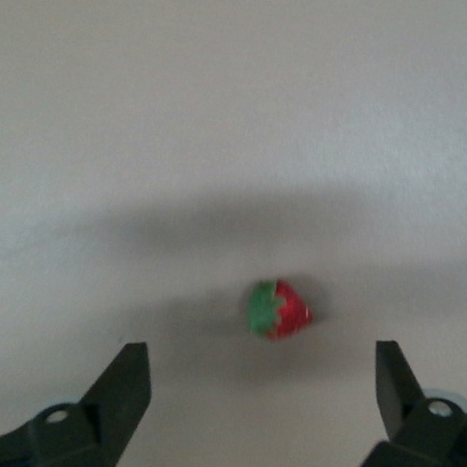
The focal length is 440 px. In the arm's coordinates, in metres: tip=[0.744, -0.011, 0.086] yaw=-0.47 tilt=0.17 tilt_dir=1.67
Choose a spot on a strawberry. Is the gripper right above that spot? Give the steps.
Strawberry: at (279, 311)
Spot straight below the gripper: (285, 304)
Offset right in the image ≈ -0.003 m
Offset up in the image ≈ -0.004 m
Image right, in the arm's axes = (cos(yaw), sin(yaw)) = (cos(-0.47), sin(-0.47)) = (0.892, -0.453)
Image up, in the arm's axes = (-sin(yaw), cos(yaw)) = (0.453, 0.892)
Move = offset right · image right + offset up · image up = -0.003 · (0.892, -0.453) + (-0.004) · (0.453, 0.892) = (-0.004, -0.002) m
New position = tip + move = (0.744, -0.011) + (-0.004, -0.002) = (0.740, -0.013) m
Length of the move = √((-0.004)² + (-0.002)²) = 0.004 m
Lined up (within 0.02 m)? 0.004 < 0.02, so yes
